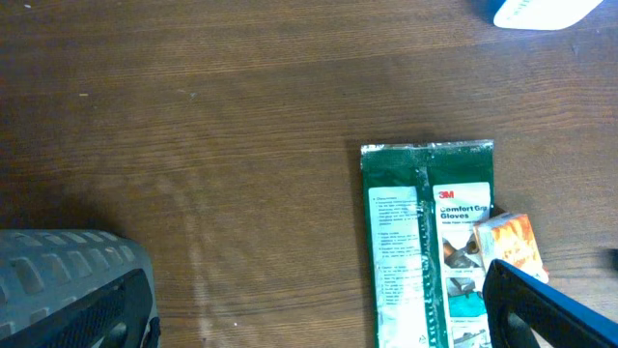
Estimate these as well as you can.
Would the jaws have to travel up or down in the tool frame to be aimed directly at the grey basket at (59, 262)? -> down
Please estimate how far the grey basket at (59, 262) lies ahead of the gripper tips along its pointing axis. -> 4.0 in
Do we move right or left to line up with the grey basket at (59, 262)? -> left
